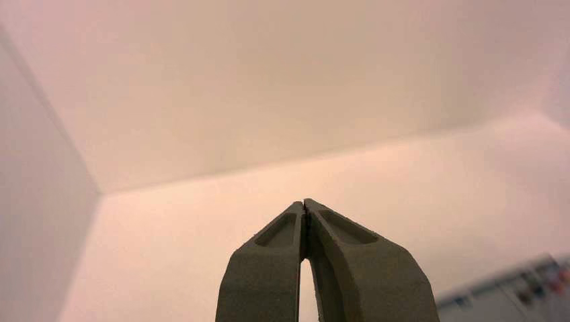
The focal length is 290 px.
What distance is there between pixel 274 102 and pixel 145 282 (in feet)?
1.155

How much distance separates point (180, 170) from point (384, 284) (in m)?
0.549

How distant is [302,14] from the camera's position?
0.434m

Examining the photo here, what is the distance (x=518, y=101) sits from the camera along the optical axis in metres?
0.632

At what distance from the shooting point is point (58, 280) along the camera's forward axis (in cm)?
43.1

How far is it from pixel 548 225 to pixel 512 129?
0.293 meters

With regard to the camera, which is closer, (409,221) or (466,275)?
(466,275)

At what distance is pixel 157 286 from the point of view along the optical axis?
1.387 ft

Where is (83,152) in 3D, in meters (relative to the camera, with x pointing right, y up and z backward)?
(-0.350, 0.019, -0.504)

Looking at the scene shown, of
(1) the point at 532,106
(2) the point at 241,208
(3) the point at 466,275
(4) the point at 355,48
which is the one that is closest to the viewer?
(3) the point at 466,275

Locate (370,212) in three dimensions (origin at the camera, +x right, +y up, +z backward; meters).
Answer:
(0.151, -0.087, -0.515)

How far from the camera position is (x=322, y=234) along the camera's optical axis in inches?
4.01

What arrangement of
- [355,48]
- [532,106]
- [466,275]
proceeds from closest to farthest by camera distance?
[466,275] < [355,48] < [532,106]

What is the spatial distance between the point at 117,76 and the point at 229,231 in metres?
0.306

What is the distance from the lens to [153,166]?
551 mm

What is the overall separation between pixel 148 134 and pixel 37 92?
0.163m

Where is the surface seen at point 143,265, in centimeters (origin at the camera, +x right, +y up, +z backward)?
(-22.0, -16.0, -45.2)

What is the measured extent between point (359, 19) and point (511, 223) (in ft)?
1.364

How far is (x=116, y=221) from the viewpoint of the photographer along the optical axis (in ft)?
1.739

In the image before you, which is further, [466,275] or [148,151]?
[148,151]

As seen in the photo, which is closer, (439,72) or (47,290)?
(47,290)

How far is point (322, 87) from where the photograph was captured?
20.21 inches

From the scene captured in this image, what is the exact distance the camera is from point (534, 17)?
517 millimetres
